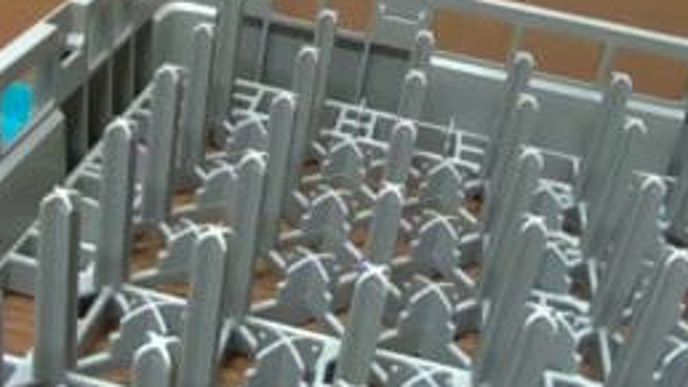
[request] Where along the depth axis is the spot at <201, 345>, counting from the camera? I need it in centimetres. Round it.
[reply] Approximately 30 centimetres
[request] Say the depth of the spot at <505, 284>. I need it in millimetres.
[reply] Approximately 329 millimetres
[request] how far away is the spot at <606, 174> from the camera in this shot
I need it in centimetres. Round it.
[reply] Approximately 48 centimetres
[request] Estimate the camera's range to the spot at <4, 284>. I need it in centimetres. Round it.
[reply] Approximately 36 centimetres
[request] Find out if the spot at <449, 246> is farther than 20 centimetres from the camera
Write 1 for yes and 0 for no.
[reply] 1
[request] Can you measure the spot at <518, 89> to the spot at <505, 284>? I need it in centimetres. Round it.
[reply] Approximately 19 centimetres
